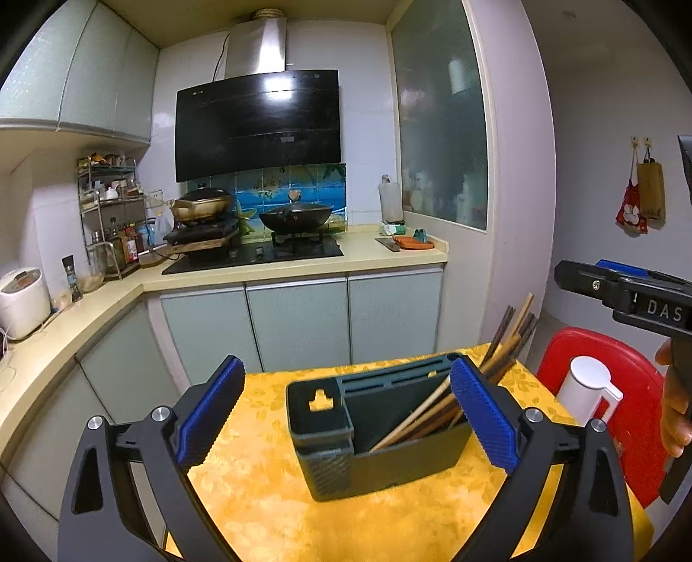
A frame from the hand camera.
How far is the spot at pixel (x=387, y=97) from where the picture was taken, in inches? 47.9
The spot at pixel (x=464, y=205) is less than 20 inches from camera, true? Write 1 for yes and 0 for no. 0
Determine whether the spot at pixel (x=296, y=277) is located at a distance greater than 18 inches from the camera. Write 1 for yes and 0 for no. 1
